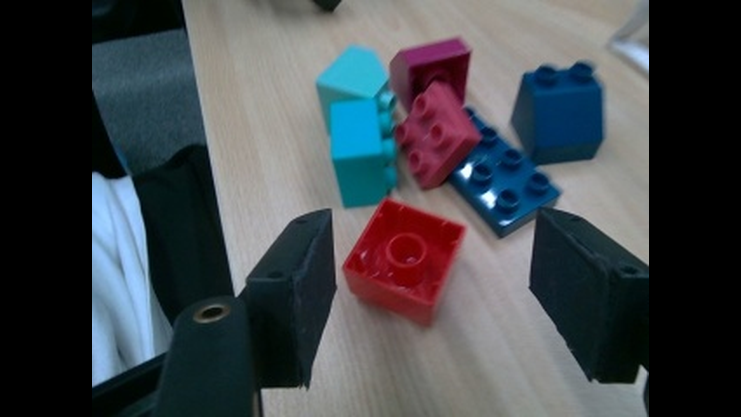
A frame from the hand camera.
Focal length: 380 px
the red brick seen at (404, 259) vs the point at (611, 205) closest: red brick seen at (404, 259)
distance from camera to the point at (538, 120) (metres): 0.157
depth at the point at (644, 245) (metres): 0.141
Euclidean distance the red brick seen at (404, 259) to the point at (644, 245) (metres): 0.097
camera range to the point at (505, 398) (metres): 0.116
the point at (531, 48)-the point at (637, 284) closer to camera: point at (637, 284)
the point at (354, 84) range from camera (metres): 0.164
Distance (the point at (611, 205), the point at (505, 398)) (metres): 0.094
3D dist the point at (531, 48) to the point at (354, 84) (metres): 0.129
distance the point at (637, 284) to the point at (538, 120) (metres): 0.111
